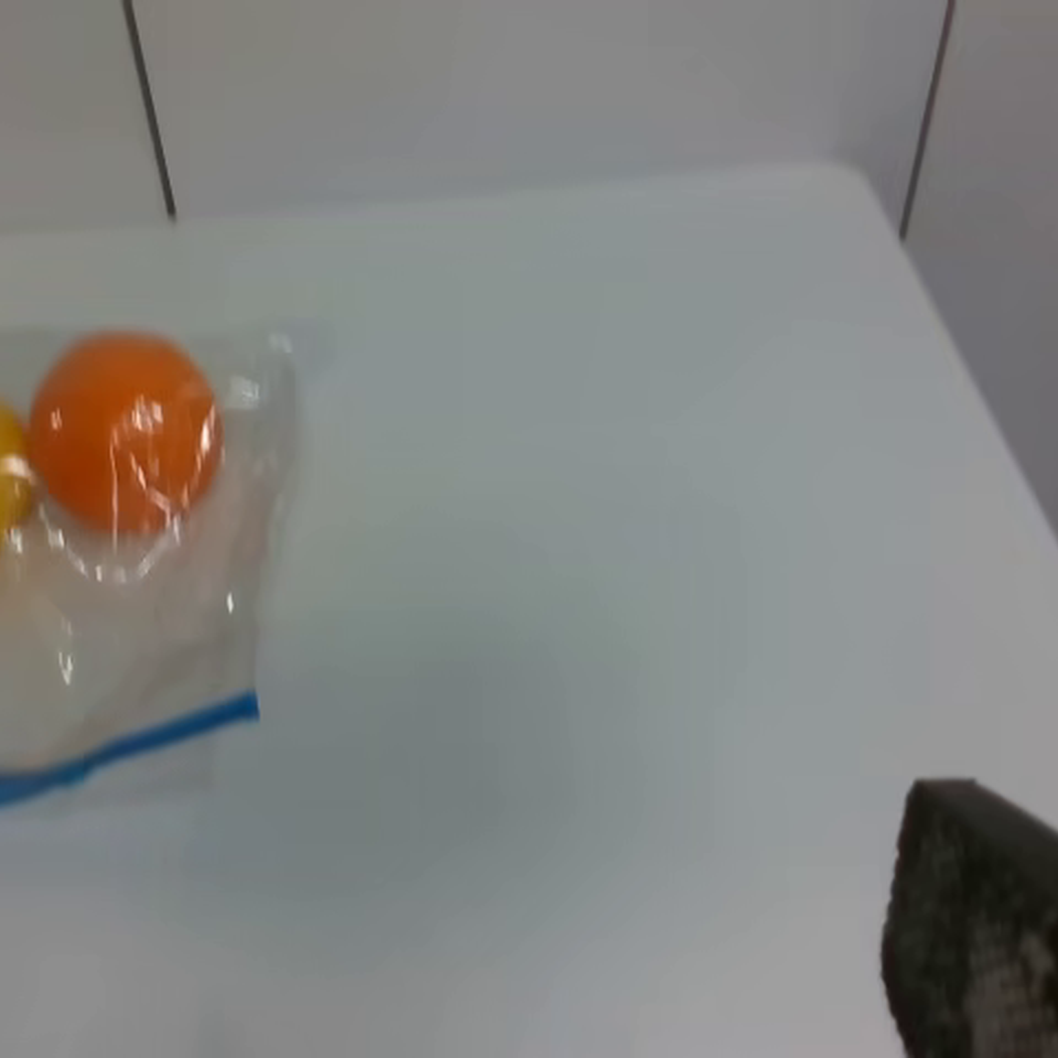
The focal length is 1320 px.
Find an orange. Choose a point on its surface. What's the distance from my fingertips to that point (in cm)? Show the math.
Where the fingertips would meet: pixel (413, 878), depth ≈ 12.0 cm
Orange: pixel (124, 430), depth ≈ 50.1 cm
Forward = object depth − fingertip depth = 50.1 − 12.0 = 38.1 cm
Right of the fingertips ≈ -9.4 cm
Down from the fingertips ≈ -7.1 cm
Total distance = √(forward² + right² + down²) = √(38.1² + (-9.4)² + (-7.1)²) = 39.9 cm
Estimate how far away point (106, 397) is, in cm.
50.2
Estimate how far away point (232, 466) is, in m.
0.53
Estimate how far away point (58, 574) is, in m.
0.50
